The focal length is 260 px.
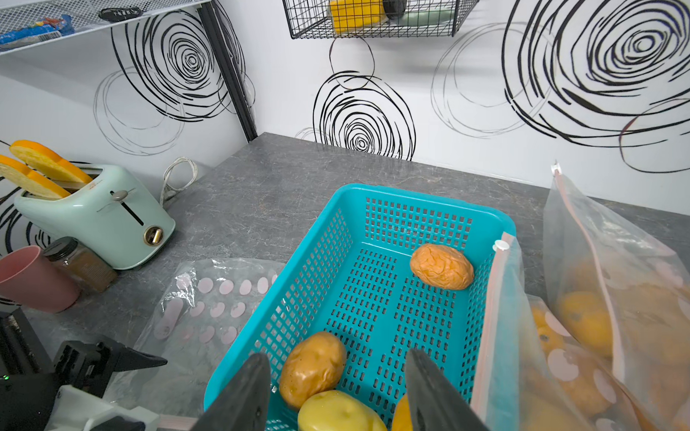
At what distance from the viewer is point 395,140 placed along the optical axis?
0.66 m

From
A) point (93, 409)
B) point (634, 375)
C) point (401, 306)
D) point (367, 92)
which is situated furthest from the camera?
point (367, 92)

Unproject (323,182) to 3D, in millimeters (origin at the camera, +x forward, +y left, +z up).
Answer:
(639, 54, 77)

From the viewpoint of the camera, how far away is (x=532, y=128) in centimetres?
49.4

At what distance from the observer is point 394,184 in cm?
60.1

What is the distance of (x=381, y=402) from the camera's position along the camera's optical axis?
0.999 ft

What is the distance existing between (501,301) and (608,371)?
0.11 metres

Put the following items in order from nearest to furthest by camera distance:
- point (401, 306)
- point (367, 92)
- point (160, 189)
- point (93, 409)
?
point (93, 409) → point (401, 306) → point (367, 92) → point (160, 189)

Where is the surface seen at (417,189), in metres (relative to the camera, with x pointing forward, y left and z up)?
(0.579, -0.163, 0.054)

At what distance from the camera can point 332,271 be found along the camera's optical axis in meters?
0.42

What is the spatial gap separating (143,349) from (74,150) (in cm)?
45.6

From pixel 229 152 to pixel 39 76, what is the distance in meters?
0.43

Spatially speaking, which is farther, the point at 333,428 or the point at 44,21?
the point at 44,21

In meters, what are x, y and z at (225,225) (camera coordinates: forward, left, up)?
(0.568, 0.270, -0.021)

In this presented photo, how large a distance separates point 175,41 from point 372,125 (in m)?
0.55

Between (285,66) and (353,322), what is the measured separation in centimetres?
65.3

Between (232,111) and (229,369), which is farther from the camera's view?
(232,111)

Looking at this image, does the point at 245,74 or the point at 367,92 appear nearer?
the point at 367,92

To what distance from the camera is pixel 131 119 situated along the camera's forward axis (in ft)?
2.00

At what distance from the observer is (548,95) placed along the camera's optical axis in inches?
17.93

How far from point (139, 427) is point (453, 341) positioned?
1.147ft

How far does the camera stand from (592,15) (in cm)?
37.9

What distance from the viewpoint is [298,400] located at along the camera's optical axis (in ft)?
0.93
